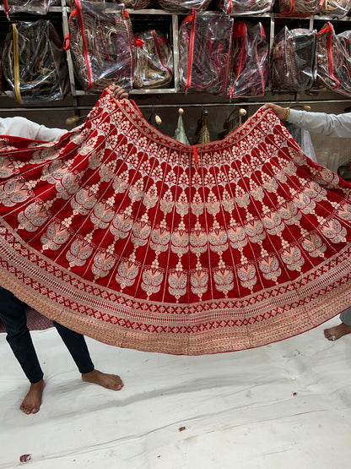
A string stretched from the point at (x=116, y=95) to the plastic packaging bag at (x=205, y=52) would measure 0.92 metres.
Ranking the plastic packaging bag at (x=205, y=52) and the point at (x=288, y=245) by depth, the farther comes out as the plastic packaging bag at (x=205, y=52).
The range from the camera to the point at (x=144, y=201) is 1.61 metres.
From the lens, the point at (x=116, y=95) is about 1.59 metres away.
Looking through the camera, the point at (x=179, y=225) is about 1.64 metres away.
